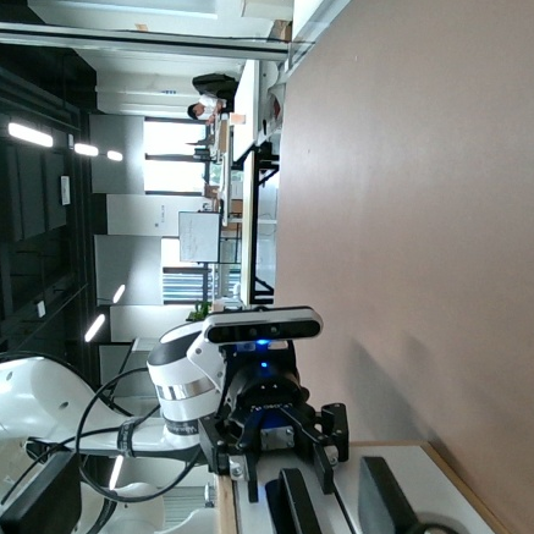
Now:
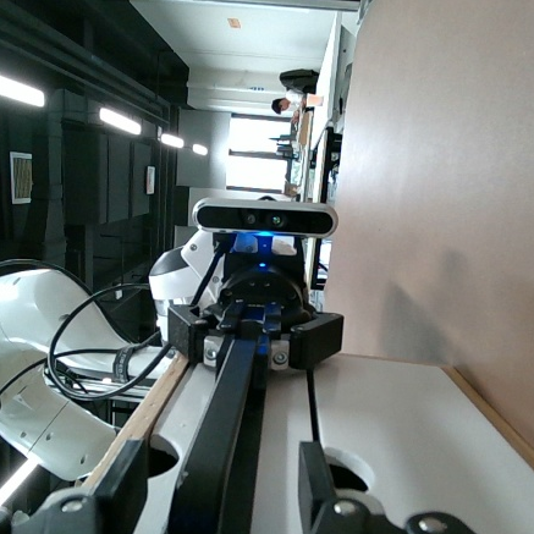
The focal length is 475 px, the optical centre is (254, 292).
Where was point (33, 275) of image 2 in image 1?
[23, 364]
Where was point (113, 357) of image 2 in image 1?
[115, 435]
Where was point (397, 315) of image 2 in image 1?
[364, 374]
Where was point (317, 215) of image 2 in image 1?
[307, 323]
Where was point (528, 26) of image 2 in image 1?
[469, 194]
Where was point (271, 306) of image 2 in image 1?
[286, 413]
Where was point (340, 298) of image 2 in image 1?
hidden
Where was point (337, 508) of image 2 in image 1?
on the gripper
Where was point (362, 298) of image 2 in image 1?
[320, 342]
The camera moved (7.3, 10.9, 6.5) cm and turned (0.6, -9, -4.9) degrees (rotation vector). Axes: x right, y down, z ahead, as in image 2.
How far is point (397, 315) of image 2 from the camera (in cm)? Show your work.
Match in image 1: (364, 374)
Lens distortion: small
Without the rotation = (364, 374) rotated by (-0.6, 9, 4.9) degrees = (438, 396)
Disparity in y = 396 - 315 = 81 px
Pixels from centre = 396 - 292 = 104 px
Depth = (focal length · move down - pixels from centre · move ahead) / disparity = (475 · 10.9 - 104 · 6.5) / 81 = (5177.5 - 676) / 81 = 4501.5 / 81 = 55.6 cm
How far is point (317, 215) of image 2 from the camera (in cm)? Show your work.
Match in image 1: (307, 323)
Lens distortion: small
Without the rotation = (307, 323) rotated by (-0.6, 9, 4.9) degrees = (381, 337)
Disparity in y = 337 - 215 = 122 px
Pixels from centre = 337 - 292 = 45 px
Depth = (focal length · move down - pixels from centre · move ahead) / disparity = (475 · 10.9 - 45 · 6.5) / 122 = (5177.5 - 292.5) / 122 = 4885 / 122 = 40.0 cm
